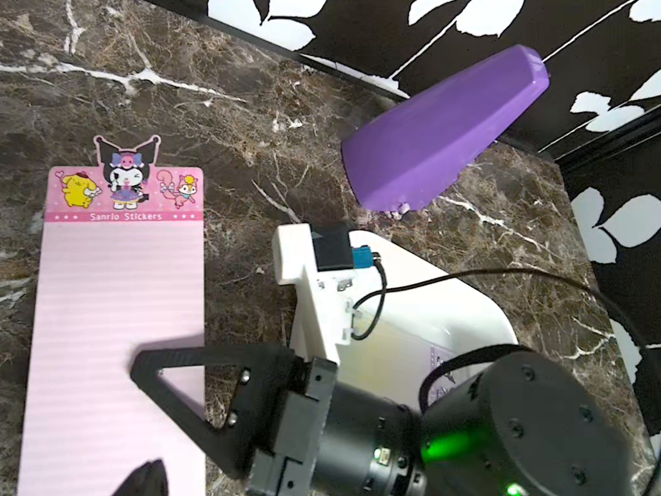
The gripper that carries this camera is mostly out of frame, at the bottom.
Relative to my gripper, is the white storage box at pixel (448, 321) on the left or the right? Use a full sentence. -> Horizontally, the white storage box at pixel (448, 321) is offset from the gripper to the right.
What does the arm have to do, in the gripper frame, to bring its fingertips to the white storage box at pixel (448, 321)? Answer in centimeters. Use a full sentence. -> Go 17.2 centimeters to the right, 19.3 centimeters down and 30.5 centimeters forward.
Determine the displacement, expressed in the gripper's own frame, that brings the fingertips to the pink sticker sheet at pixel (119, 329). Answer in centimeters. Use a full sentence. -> Move the gripper 10.9 centimeters to the left, 9.3 centimeters down and 16.7 centimeters forward.
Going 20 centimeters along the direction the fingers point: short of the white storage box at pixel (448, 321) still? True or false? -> true
